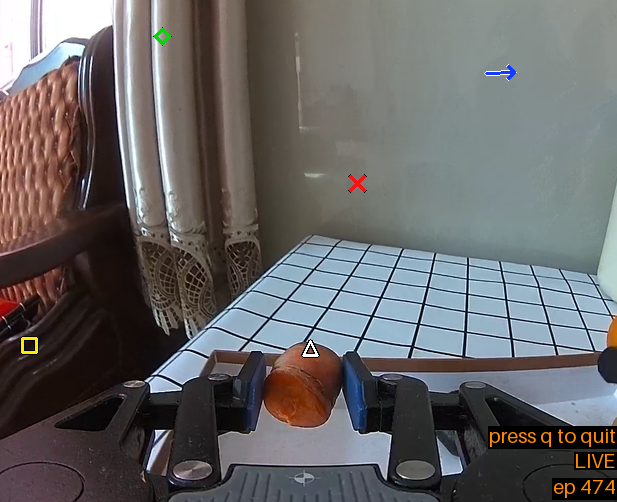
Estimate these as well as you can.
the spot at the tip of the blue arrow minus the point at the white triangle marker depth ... 0.279 m.
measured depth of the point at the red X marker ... 0.563 m.
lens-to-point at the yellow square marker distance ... 0.483 m.
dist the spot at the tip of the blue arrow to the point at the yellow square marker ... 0.834 m.
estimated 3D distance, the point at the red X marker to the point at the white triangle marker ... 0.449 m.
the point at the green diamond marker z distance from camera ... 0.430 m.
